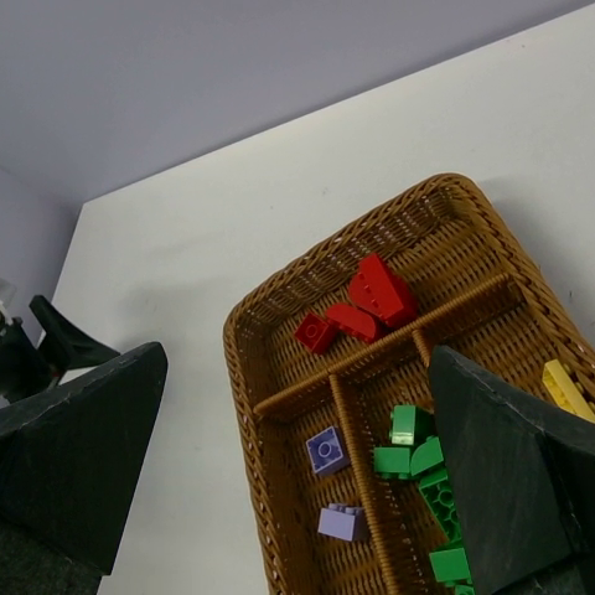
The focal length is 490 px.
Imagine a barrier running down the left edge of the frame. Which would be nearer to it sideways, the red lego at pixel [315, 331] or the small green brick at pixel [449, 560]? the red lego
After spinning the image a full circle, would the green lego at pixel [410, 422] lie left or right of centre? right
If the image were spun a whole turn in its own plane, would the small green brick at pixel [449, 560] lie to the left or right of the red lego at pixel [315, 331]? right
